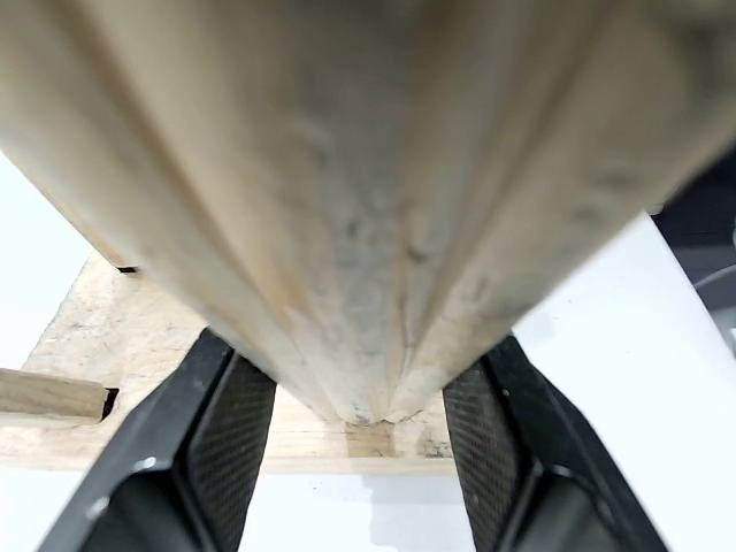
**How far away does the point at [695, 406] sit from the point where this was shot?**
roughly 16 cm

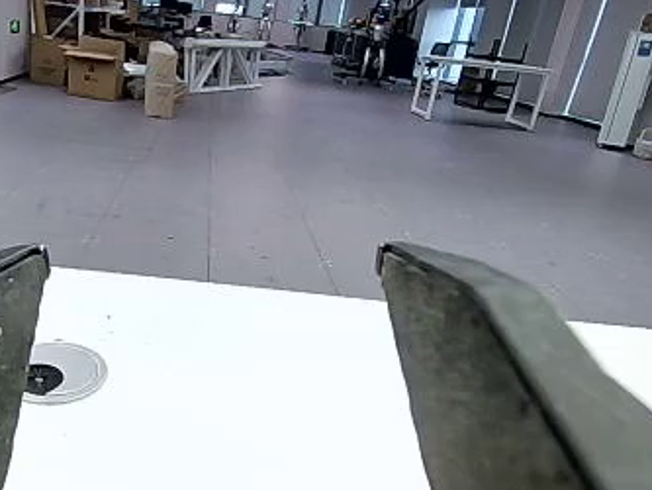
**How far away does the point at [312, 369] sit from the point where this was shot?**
roughly 38 cm

